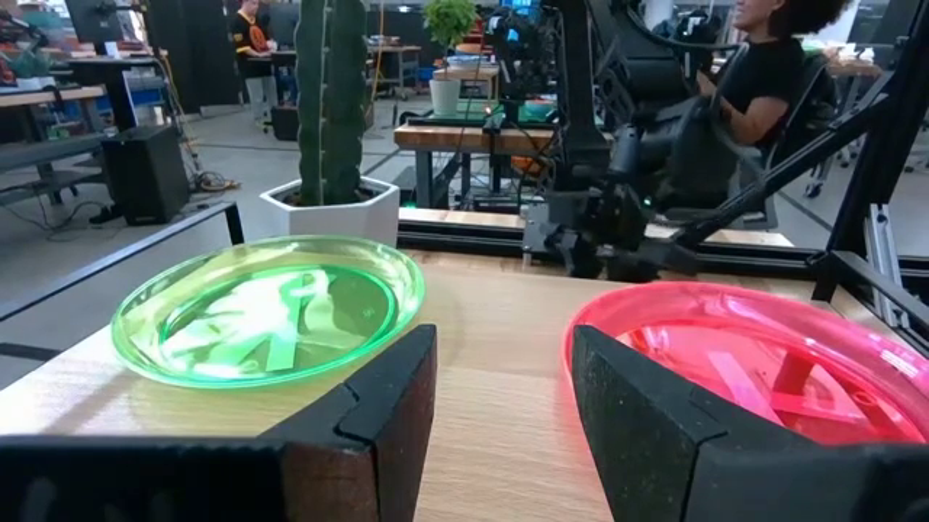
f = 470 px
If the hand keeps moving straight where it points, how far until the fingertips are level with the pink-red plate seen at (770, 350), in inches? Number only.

4.5

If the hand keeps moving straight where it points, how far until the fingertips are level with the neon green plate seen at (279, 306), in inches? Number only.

6.3

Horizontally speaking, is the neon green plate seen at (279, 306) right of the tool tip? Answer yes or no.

No.

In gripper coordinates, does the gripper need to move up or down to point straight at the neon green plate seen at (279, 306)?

down

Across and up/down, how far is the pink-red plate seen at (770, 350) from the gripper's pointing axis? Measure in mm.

right 144, down 67

